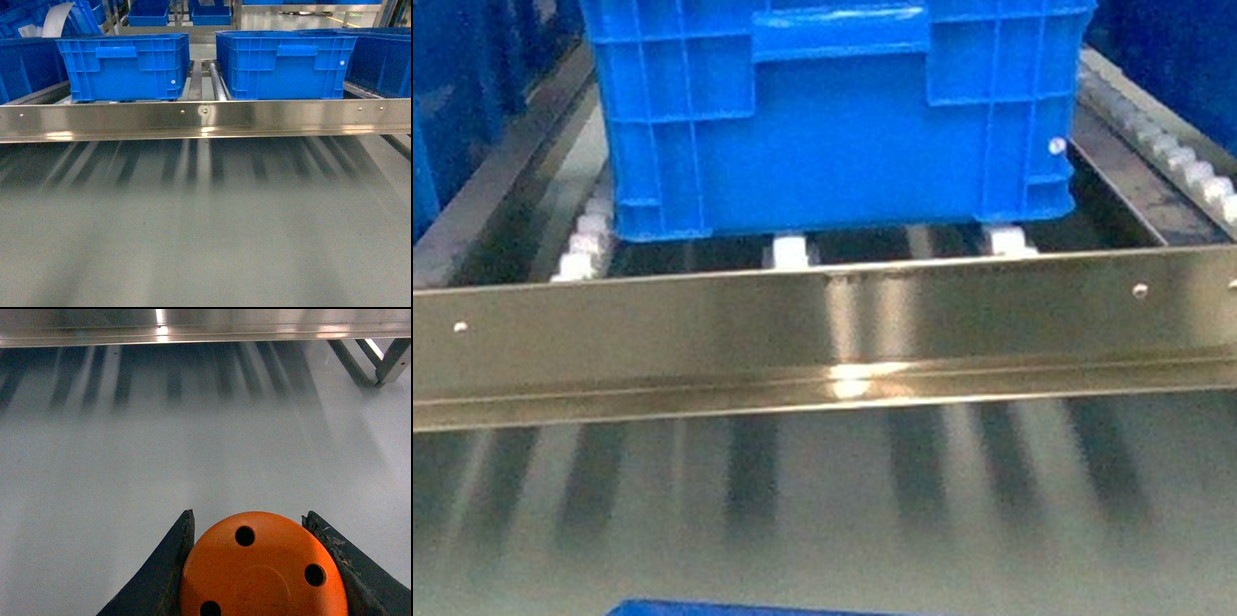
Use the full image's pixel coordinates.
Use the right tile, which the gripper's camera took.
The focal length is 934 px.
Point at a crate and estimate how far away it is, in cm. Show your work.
Pixel: (829, 63)
Opposite edges: (599, 70), (1078, 40)
Size in the image = sqrt((1078 - 599)^2 + (70 - 40)^2) = 480 px
Real size ≈ 29.7 cm
Distance from the camera = focal length * real size / size in the image = 934 * 29.7 / 480 = 57.8 cm
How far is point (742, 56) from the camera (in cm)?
57.1
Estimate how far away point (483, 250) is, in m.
0.64
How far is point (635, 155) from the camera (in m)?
0.61
